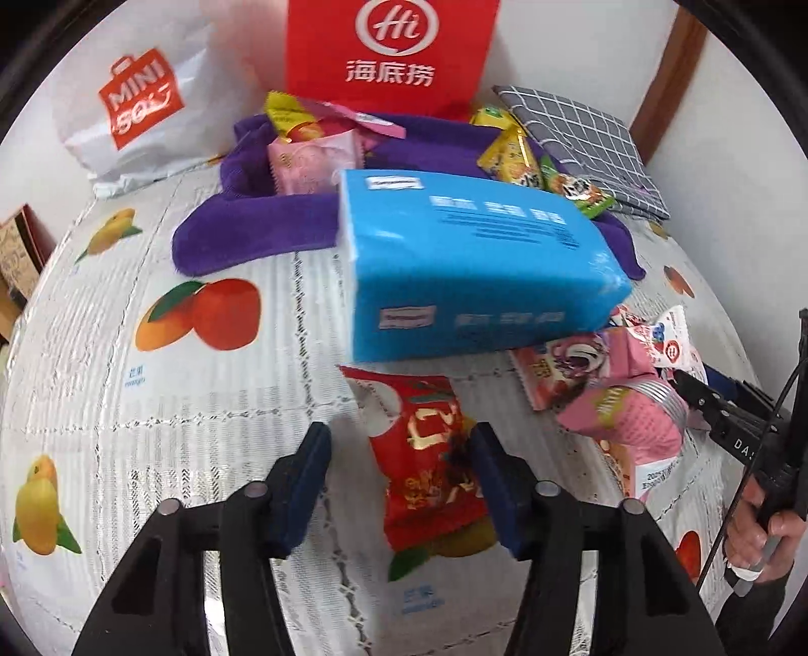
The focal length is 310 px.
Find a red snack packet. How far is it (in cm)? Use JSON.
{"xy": [413, 420], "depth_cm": 10.6}
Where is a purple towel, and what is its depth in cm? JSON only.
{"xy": [242, 224], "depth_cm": 15.5}
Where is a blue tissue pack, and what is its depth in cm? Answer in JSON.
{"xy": [453, 265], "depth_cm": 11.2}
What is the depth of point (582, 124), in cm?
34.8
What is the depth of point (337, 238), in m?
0.181
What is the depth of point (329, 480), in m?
0.117
